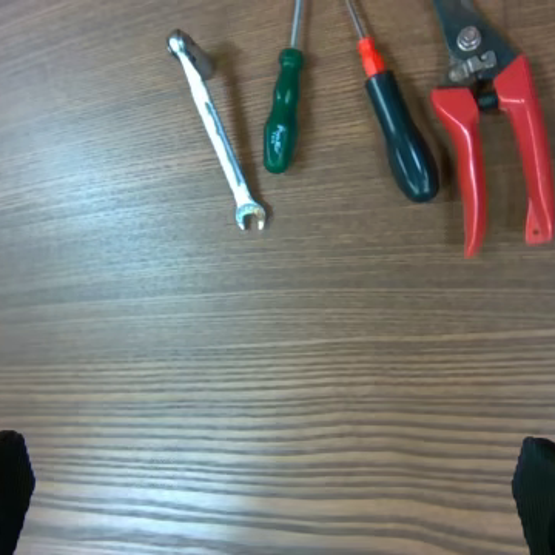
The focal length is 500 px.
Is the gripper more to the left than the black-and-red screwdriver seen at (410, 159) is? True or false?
True.
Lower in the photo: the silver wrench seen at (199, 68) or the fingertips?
The fingertips.
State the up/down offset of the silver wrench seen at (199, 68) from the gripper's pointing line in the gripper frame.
2.3 inches up.
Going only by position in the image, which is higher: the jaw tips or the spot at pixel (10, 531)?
The jaw tips.
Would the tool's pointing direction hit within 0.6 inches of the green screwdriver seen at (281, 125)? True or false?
False.
